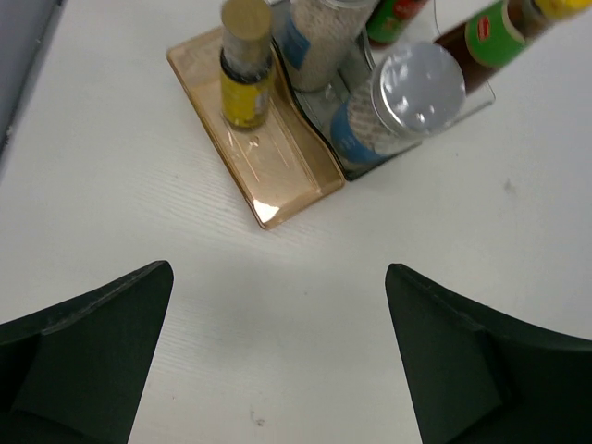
[request] How far ahead, along the approach direction, is the orange-tinted plastic tray at 277,166 from the gripper fingers? Give it in cm.
[reply] Approximately 18.7 centimetres.
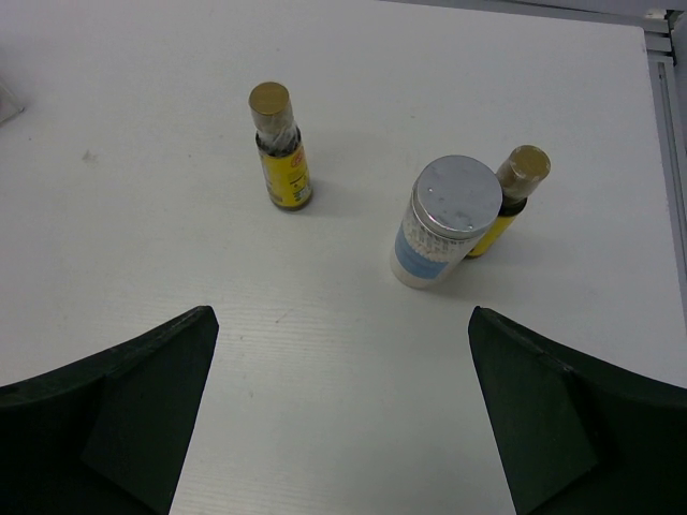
[request] How far ahead, along the approach direction, is the silver-lidded jar at 446,220 from the gripper fingers? Give it in cm.
[reply] Approximately 11.3 centimetres.
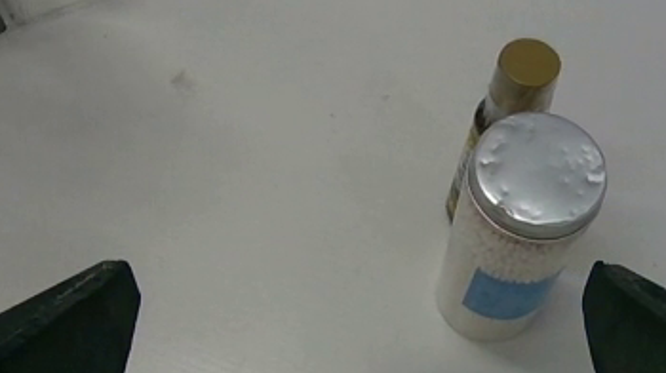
[request] How far ahead, along the approach direction, is the silver-lidded pale jar at 518,221 from the gripper fingers? Give it in cm.
[reply] Approximately 10.3 centimetres.
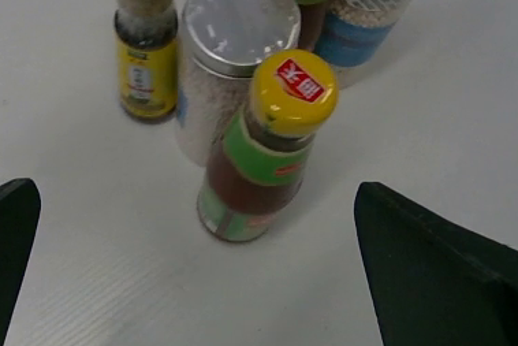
[request] How far ahead, along the approach direction, is the silver-lidded jar at 231,60 from the gripper fingers? Give it in cm.
[reply] Approximately 10.1 centimetres.
